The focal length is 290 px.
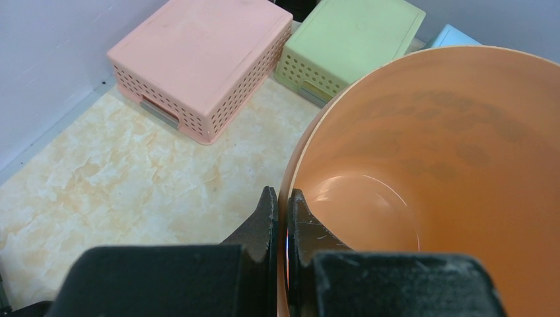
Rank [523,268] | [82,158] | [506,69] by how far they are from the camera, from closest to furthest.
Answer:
[506,69]
[523,268]
[82,158]

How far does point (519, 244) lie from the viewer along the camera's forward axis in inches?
8.08

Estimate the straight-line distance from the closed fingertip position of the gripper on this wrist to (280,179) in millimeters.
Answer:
347

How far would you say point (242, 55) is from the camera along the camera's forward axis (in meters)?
0.476

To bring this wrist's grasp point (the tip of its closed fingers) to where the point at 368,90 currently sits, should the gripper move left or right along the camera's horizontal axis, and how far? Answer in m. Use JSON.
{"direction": "right", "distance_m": 0.050}

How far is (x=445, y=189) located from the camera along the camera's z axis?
0.757 feet

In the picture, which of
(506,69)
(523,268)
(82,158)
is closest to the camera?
(506,69)

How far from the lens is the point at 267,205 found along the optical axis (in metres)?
0.115

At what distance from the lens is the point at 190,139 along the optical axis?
0.497 metres

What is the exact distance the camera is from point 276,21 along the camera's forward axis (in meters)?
0.515

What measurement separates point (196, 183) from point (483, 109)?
403mm

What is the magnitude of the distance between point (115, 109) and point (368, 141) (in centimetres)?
45.9

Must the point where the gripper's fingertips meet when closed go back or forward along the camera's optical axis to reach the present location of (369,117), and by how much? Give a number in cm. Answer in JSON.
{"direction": "forward", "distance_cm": 5.1}

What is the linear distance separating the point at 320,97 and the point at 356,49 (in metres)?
0.106

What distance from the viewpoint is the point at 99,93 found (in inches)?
20.20

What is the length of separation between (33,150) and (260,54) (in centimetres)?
39.7

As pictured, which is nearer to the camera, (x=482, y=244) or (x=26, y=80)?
(x=482, y=244)

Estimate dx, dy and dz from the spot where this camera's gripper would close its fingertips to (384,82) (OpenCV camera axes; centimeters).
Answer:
(6.1, -6.5, 2.4)

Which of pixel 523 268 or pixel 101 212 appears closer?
pixel 523 268

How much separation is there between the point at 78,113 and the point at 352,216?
0.493 m

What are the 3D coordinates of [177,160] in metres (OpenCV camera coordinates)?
(-0.181, 0.004, 0.480)

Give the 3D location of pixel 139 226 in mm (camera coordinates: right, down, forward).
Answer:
(-222, 104, 433)

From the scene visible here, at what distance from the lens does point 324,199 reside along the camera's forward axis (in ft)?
0.756

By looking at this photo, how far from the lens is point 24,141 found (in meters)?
0.450

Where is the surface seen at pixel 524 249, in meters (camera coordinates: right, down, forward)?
(0.173, 0.066, 0.203)

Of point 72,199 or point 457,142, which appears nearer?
point 457,142

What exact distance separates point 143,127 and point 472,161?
479mm
